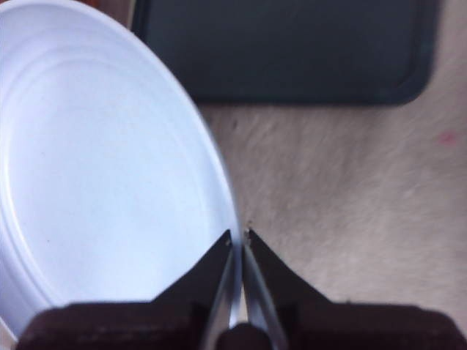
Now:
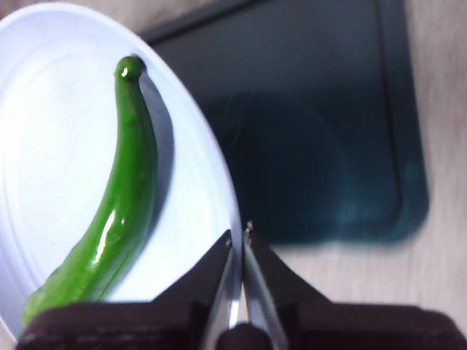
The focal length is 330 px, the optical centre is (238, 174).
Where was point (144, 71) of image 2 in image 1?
out of view
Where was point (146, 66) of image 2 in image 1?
out of view
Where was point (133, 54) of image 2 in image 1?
out of view
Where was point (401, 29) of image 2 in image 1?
out of view
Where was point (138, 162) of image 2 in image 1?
out of view
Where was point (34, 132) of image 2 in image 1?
out of view
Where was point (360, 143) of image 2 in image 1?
[388, 32]
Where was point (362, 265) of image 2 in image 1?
[366, 122]
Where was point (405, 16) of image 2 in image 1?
out of view
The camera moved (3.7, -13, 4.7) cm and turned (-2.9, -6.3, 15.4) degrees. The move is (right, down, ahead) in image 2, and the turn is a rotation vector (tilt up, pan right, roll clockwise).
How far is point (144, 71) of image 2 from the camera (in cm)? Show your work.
Match in image 1: out of view, so can't triangulate
Estimated depth: about 14.4 cm
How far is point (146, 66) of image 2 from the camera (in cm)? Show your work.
Match in image 1: out of view, so can't triangulate
Estimated depth: about 14.3 cm
